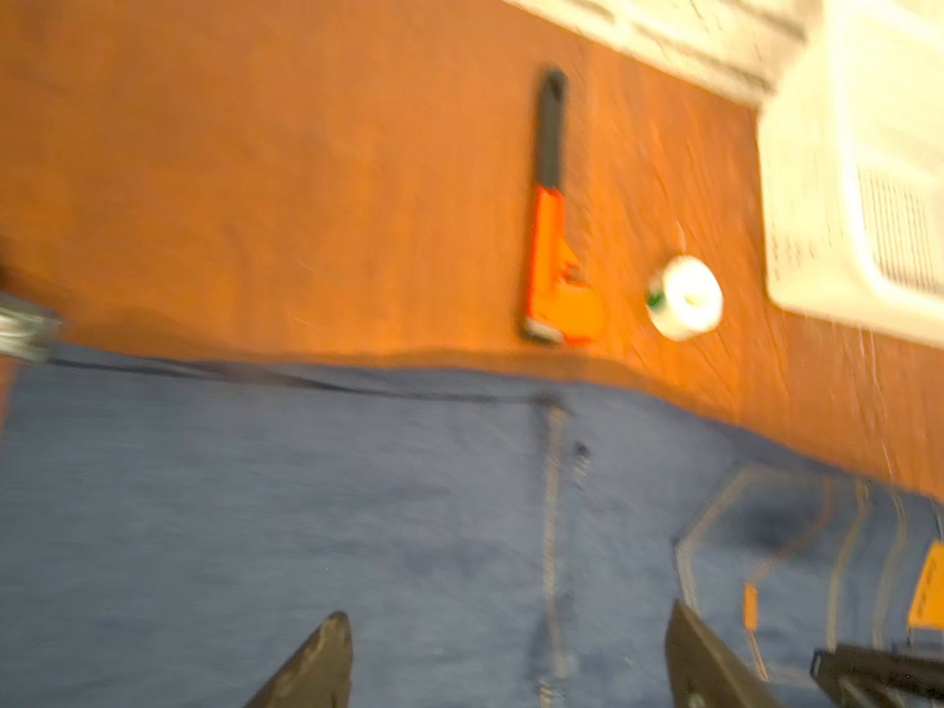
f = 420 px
Seen from the wrist camera, is moving the denim @ (x=507, y=517) toward the white tape roll @ (x=685, y=299) a move to the right or to the left? -> Right.
Measured from the white tape roll @ (x=685, y=299), is the denim @ (x=507, y=517) up or down in the camera frame? -> Down.
After the gripper moves 11cm in its pointing direction, are the fingertips short of the point level with the denim @ (x=507, y=517)? -> Yes.
